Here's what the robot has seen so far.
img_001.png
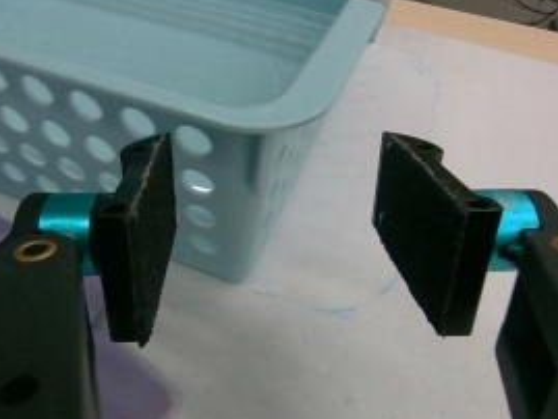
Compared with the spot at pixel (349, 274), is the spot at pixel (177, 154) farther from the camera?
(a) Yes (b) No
b
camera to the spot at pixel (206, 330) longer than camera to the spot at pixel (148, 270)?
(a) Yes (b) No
a
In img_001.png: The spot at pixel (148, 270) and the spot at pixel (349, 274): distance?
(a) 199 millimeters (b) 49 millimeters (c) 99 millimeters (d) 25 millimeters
c
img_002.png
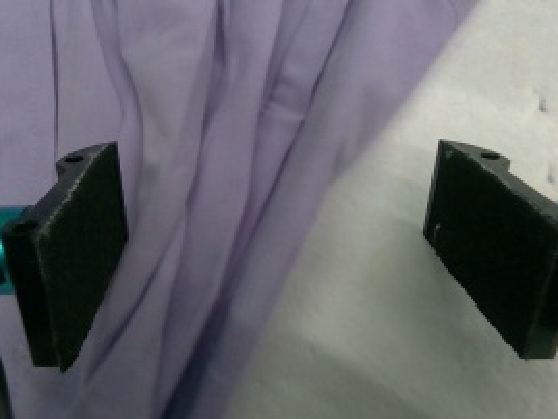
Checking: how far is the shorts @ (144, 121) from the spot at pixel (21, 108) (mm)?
28 millimeters.
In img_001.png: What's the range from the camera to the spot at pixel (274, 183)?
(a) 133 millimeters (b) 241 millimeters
a
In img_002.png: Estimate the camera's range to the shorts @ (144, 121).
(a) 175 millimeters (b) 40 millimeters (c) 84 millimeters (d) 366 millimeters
c
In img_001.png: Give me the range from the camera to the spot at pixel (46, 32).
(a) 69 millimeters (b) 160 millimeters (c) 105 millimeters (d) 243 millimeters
d
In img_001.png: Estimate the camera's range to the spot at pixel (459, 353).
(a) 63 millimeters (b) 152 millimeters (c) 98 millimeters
b
